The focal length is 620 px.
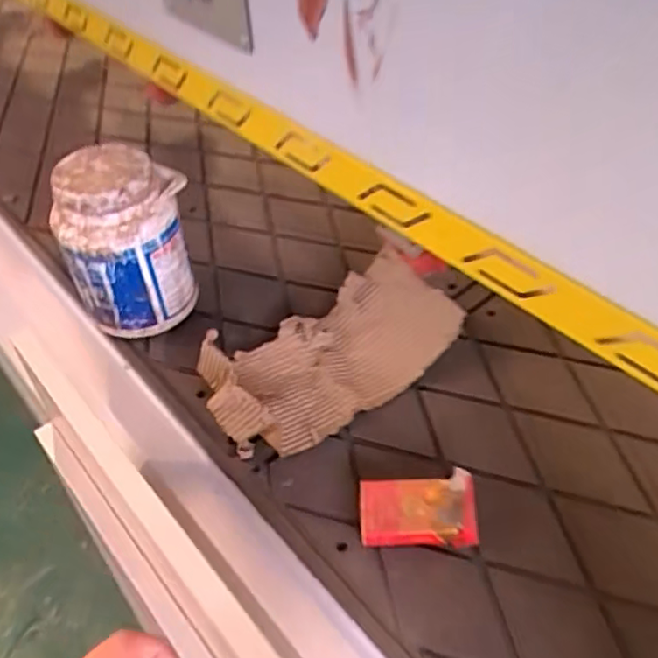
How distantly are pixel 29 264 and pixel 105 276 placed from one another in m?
0.305

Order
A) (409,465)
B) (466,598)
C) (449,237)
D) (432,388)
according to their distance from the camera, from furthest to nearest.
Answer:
1. (432,388)
2. (409,465)
3. (466,598)
4. (449,237)

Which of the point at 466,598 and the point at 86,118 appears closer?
the point at 466,598

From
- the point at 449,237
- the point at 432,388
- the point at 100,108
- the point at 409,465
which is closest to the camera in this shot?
the point at 449,237

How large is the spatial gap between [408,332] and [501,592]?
288mm

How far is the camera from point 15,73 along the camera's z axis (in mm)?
1179

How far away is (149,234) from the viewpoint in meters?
0.663

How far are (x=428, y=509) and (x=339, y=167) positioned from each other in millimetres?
322

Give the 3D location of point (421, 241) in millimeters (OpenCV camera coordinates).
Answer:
(78, -74, 527)

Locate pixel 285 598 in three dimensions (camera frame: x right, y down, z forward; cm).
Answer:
(-4.2, 26.0, 60.2)

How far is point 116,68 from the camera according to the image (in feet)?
3.917

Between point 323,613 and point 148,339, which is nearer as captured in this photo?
point 323,613

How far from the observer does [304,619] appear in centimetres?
58.9

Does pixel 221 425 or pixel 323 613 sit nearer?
pixel 323 613

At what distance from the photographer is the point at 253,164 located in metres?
0.976

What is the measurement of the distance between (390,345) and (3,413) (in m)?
1.326

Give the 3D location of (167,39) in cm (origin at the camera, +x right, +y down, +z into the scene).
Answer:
(-17.8, -31.9, 68.7)

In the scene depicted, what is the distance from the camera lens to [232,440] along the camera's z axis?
0.656m

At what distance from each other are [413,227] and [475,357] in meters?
0.280

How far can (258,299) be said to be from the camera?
2.829 feet

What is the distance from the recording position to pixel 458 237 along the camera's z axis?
488mm

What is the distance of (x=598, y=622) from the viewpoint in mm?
518

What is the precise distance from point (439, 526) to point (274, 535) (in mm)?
160
